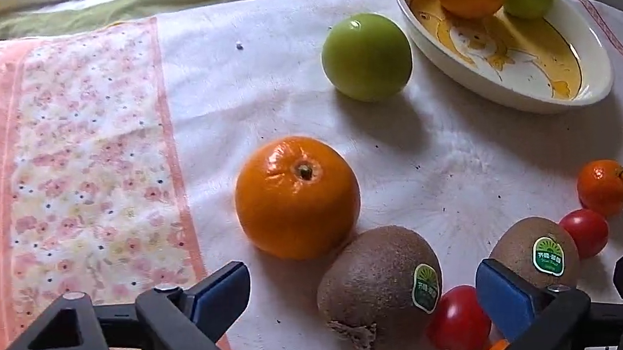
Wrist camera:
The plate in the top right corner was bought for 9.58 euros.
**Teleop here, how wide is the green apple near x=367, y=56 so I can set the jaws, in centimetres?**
5.6 cm or so.

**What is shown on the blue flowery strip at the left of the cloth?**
The strip isn't blue; it's pink and cream, with small flowers

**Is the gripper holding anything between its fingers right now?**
No, it looks empty

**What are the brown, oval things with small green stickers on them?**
Kiwis

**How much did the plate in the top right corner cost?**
9.58 euros

